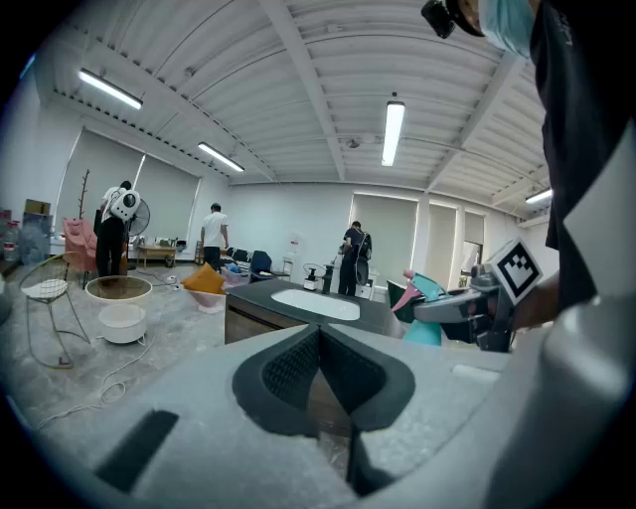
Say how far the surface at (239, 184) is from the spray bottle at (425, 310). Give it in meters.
roughly 5.72 meters

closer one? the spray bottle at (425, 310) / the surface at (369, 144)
the spray bottle at (425, 310)

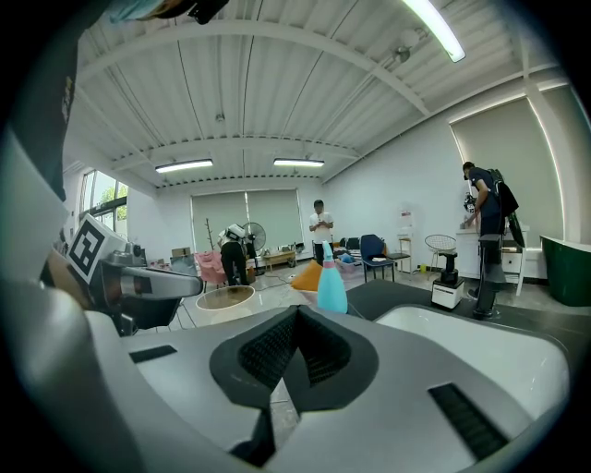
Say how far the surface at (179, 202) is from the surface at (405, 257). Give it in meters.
roughly 5.90 meters

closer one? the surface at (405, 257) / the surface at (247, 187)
the surface at (405, 257)

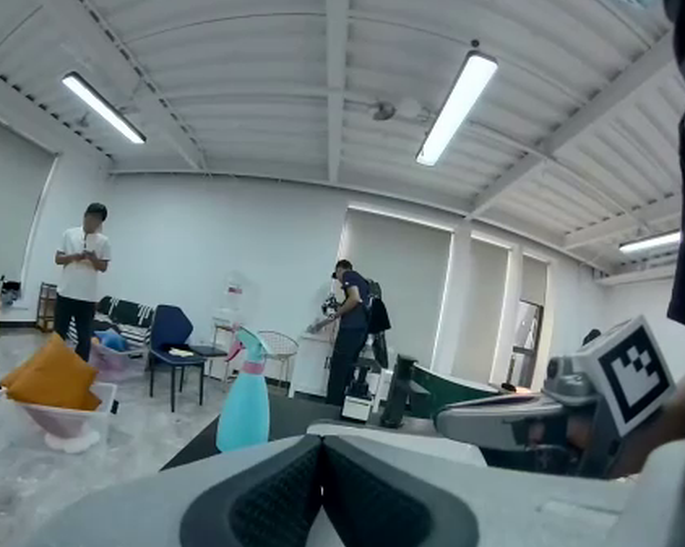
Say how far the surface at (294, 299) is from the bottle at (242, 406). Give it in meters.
roughly 2.88 meters

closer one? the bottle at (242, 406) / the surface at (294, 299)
the bottle at (242, 406)

